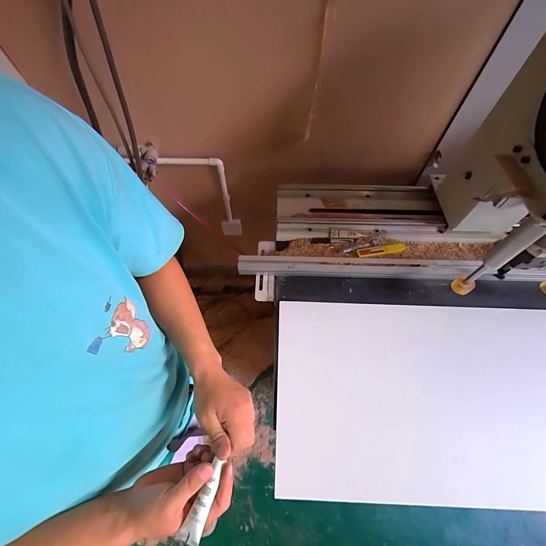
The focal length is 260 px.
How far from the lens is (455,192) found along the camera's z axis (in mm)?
702

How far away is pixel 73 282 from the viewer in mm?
226

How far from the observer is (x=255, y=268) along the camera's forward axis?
720mm

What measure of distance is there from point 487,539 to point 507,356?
1119mm

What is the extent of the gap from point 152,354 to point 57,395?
14.4 cm

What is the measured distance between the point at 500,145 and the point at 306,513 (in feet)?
4.792

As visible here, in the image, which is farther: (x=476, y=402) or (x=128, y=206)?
(x=476, y=402)

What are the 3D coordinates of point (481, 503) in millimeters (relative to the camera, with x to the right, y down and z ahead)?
(385, 426, 480)

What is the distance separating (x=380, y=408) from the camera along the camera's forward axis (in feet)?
1.953

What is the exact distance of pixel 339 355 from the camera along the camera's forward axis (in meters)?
0.649

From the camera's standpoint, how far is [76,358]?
23.4 cm

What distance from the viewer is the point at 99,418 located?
0.285m

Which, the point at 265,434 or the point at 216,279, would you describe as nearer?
the point at 265,434

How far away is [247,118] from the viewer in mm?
732

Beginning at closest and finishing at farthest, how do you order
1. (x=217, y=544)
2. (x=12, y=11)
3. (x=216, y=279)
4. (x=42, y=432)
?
(x=42, y=432)
(x=12, y=11)
(x=217, y=544)
(x=216, y=279)

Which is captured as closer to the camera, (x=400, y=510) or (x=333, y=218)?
(x=333, y=218)

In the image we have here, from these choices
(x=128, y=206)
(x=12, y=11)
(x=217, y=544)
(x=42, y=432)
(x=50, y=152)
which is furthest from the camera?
(x=217, y=544)

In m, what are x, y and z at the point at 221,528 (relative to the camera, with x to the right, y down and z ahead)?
(-0.210, 1.049, 1.069)

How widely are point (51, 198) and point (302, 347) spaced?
1.877 ft

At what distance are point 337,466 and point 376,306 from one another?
1.207ft

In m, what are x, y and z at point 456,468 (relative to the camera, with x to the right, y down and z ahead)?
(0.362, 0.385, 0.513)

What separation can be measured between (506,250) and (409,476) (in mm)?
480

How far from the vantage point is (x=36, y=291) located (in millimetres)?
196
